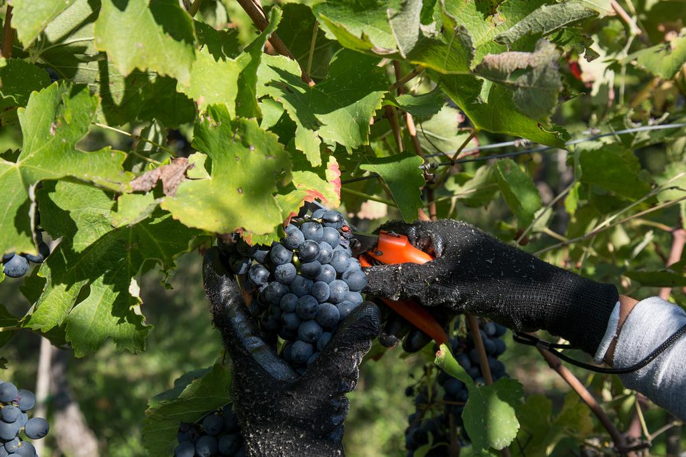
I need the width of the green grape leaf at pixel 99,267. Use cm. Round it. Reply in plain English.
My estimate is 12 cm.
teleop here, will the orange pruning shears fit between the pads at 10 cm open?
yes
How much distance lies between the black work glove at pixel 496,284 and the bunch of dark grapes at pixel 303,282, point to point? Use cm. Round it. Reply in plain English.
Just about 19 cm.
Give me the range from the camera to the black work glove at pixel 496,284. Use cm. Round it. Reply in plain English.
83 cm.
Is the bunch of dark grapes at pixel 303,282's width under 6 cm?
no
